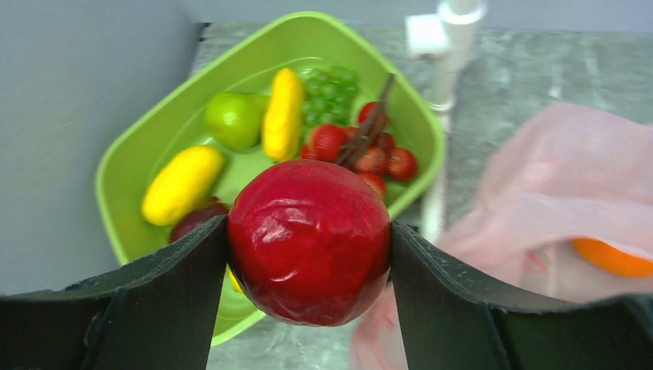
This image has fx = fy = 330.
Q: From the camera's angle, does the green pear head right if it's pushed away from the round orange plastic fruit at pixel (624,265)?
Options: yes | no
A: no
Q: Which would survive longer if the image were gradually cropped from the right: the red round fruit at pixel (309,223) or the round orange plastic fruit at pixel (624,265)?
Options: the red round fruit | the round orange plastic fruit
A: the red round fruit
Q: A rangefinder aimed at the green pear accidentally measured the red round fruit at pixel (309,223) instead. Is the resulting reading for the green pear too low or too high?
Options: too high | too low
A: too low
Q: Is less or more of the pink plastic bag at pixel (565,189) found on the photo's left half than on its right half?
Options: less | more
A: less
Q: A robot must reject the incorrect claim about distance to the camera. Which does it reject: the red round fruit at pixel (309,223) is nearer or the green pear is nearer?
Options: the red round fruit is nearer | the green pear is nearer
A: the green pear is nearer
